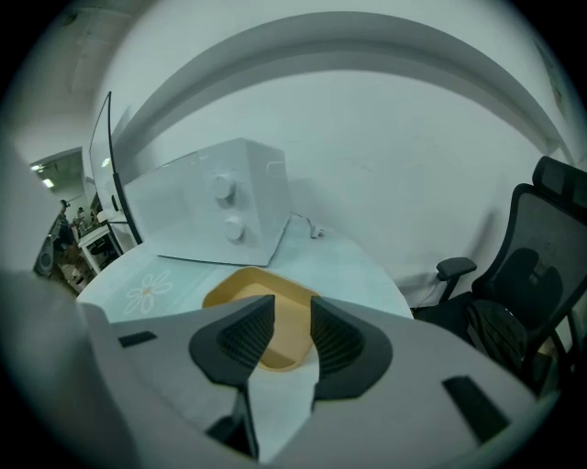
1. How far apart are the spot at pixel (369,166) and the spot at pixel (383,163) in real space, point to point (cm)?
5.7 cm.
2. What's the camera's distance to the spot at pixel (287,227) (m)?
0.459 m.
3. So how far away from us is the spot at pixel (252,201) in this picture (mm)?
216 mm.
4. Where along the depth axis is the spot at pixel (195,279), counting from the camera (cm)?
26.6 cm.
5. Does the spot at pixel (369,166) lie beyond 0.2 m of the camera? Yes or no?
Yes.
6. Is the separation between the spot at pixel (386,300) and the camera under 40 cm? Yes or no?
Yes.
